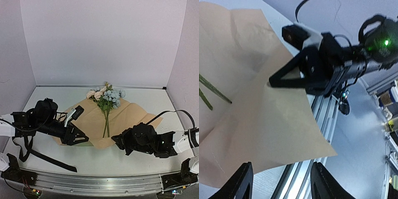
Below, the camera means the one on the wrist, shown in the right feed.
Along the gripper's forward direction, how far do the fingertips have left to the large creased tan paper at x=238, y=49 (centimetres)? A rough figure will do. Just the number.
32
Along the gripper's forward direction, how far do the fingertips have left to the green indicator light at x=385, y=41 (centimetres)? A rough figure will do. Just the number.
10
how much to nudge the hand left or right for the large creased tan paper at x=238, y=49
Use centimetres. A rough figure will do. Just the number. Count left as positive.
+13
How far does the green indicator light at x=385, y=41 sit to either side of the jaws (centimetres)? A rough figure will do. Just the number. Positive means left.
-14
